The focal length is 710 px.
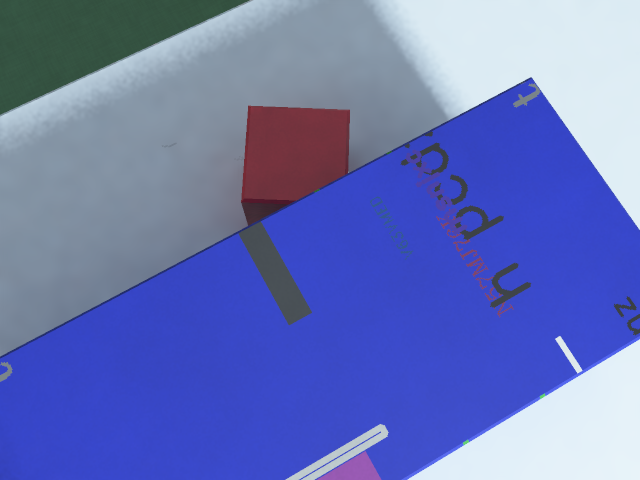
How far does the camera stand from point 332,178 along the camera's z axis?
0.231 meters

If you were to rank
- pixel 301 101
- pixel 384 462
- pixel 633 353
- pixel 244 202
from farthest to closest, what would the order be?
1. pixel 301 101
2. pixel 633 353
3. pixel 244 202
4. pixel 384 462

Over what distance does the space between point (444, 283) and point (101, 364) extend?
0.092 metres

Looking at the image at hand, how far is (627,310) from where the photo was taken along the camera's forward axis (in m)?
0.187

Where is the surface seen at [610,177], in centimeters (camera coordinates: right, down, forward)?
(11.0, -2.4, 26.9)

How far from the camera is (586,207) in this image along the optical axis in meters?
0.195

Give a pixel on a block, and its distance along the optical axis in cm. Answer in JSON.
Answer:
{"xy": [291, 155], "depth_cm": 23.3}

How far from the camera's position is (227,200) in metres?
0.265

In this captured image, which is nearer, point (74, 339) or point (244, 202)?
point (74, 339)

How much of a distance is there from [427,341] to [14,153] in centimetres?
17.7

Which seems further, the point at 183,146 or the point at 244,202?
the point at 183,146

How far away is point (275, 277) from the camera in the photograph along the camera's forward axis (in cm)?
18.9

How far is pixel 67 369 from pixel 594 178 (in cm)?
15.0

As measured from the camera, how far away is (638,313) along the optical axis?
187 mm

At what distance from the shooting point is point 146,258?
0.259 meters

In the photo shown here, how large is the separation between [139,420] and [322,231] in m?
0.068

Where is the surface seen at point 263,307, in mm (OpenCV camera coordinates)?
(-15, 18, 186)

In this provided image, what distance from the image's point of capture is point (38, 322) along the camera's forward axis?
252mm
